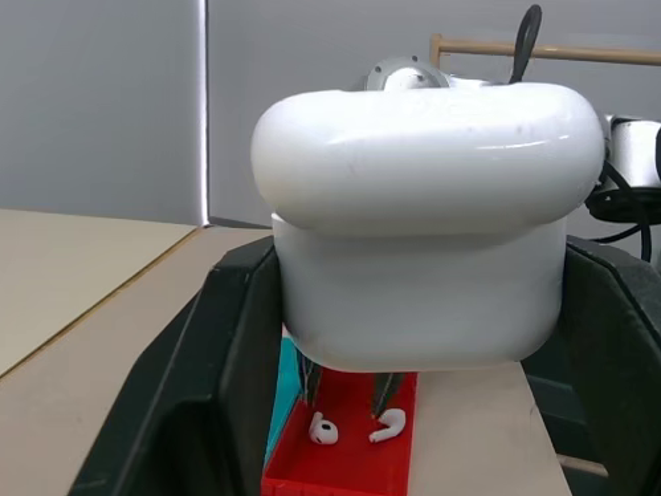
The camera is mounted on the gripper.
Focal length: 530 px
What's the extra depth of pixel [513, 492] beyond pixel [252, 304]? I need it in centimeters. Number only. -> 19.3
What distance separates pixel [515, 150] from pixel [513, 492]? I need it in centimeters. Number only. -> 25.4
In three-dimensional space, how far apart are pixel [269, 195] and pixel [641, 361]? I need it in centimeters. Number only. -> 5.5
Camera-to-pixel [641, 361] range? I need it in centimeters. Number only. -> 6.3
